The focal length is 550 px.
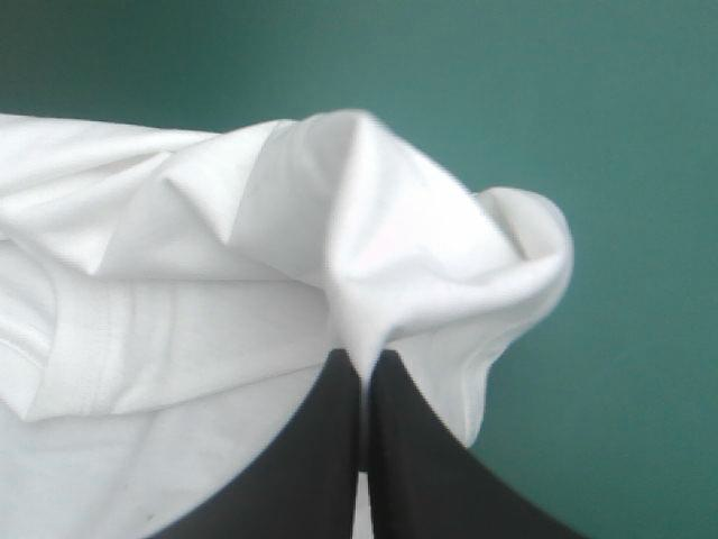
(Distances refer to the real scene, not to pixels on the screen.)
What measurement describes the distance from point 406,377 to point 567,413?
0.132 meters

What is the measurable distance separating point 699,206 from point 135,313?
0.722ft

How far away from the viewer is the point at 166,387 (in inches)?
8.12

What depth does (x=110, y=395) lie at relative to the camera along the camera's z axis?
0.205 meters

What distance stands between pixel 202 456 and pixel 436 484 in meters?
0.161

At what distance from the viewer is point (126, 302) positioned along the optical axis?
0.211m

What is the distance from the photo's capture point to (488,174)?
0.220 m

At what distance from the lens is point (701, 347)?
21.0 cm

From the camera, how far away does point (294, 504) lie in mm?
65

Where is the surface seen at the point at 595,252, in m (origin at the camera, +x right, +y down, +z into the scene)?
(0.091, 0.004, 0.215)

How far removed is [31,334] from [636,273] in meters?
0.231

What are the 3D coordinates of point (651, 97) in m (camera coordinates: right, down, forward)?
(0.116, -0.058, 0.221)

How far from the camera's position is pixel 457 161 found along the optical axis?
0.220 meters

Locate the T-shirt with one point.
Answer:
(347, 213)

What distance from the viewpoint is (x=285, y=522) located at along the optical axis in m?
0.061
